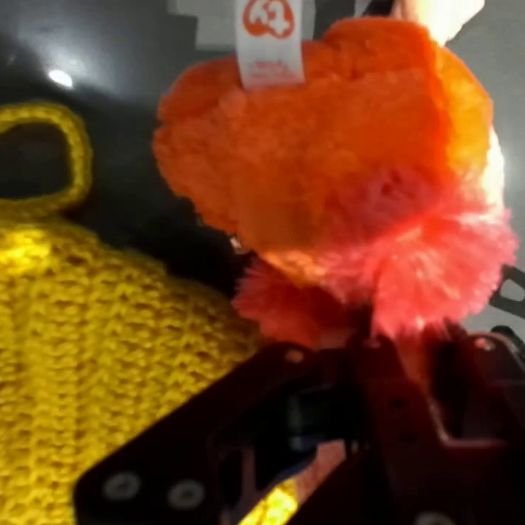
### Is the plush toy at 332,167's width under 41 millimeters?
No.

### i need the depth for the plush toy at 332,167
126 millimeters.

